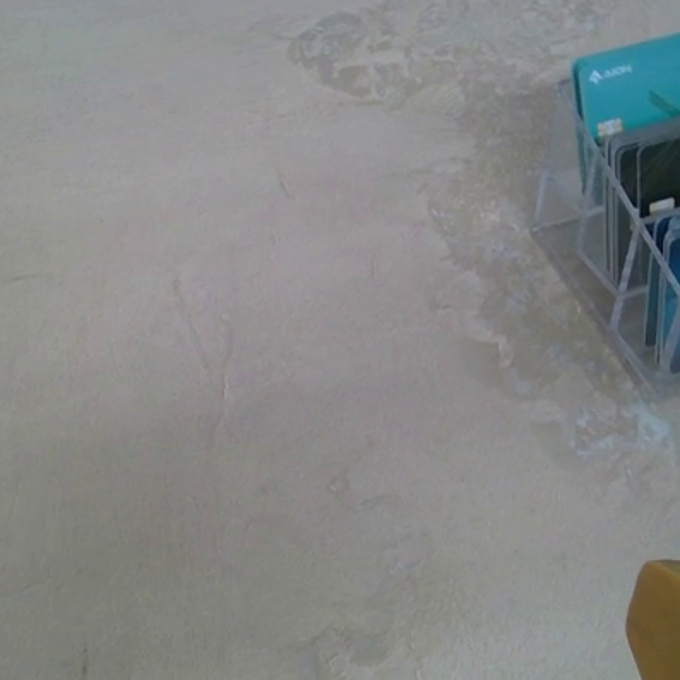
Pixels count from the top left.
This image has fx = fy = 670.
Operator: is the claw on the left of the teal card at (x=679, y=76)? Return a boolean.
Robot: True
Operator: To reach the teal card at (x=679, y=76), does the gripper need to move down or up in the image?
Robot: up
